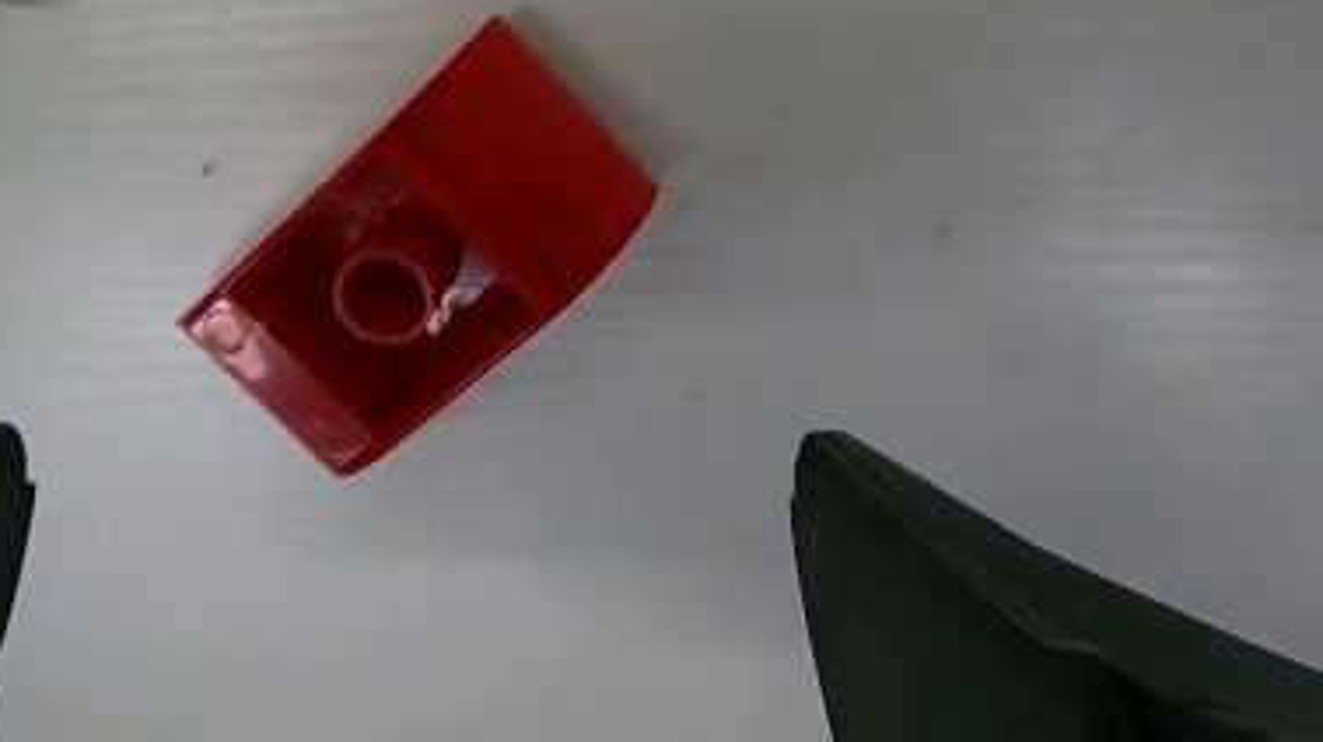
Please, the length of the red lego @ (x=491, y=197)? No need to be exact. 2 inches, roughly.
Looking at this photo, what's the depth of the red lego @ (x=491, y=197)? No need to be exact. Roughly 7 inches from the viewpoint.
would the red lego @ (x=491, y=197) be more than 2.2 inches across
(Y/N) N
